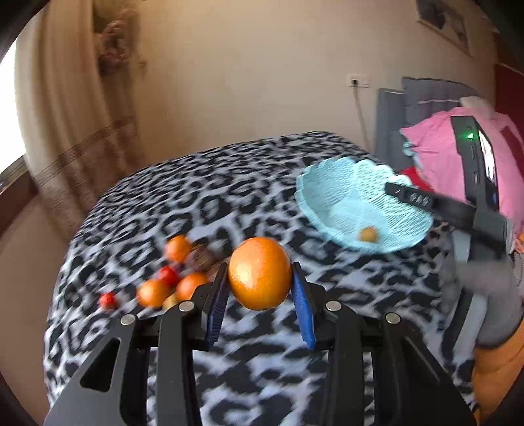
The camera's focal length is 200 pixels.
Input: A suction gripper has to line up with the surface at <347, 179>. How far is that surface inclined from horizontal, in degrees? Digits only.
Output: 48
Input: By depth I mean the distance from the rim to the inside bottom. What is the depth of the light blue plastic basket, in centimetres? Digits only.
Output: 5
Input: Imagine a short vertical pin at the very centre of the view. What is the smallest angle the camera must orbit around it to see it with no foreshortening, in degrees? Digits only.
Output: 40
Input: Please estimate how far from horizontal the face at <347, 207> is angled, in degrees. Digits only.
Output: 2
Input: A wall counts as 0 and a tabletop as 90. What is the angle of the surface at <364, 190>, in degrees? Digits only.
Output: 54
